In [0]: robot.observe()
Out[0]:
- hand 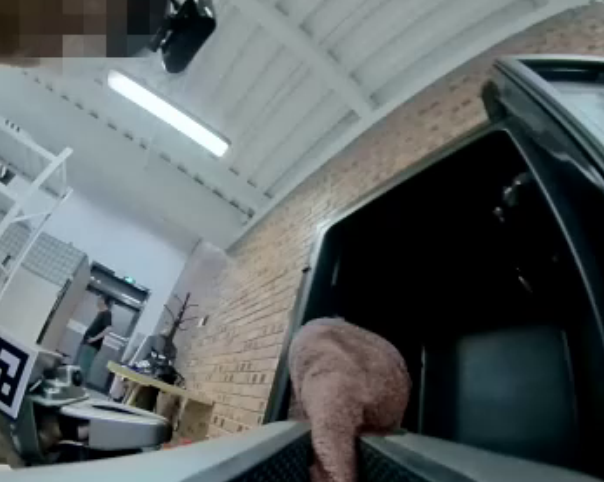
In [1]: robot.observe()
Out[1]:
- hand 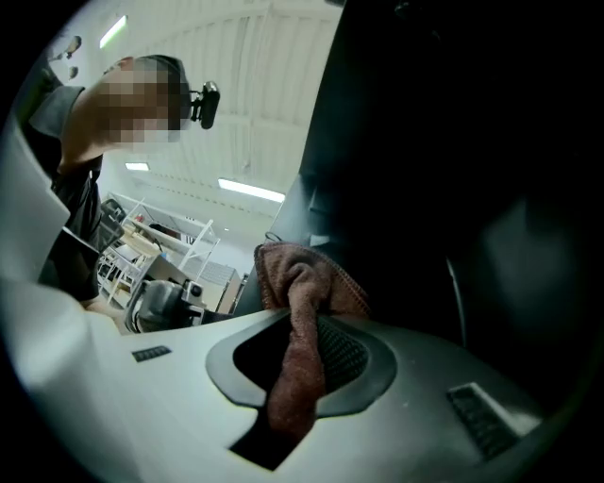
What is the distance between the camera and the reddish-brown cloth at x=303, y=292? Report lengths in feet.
0.3ft
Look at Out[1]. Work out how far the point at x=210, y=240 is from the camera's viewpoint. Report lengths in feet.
7.9ft
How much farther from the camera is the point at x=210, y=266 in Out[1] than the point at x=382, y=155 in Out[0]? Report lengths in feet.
5.5ft
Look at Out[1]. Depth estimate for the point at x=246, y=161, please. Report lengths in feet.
7.0ft
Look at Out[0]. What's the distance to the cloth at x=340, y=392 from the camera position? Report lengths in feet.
0.3ft
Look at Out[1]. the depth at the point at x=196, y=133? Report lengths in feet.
5.9ft
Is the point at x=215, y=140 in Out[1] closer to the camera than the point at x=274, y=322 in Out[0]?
no
